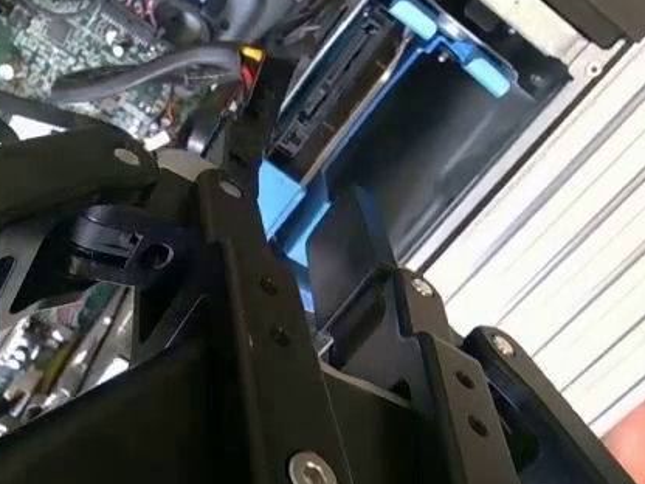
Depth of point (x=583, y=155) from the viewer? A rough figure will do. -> Around 39 centimeters.
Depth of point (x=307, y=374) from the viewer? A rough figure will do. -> Around 8 centimeters.
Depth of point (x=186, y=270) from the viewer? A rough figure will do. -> Around 11 centimeters.
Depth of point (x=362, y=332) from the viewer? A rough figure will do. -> Around 12 centimeters.
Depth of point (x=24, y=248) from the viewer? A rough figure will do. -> Around 9 centimeters.
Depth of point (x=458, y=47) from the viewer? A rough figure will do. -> Around 22 centimeters.
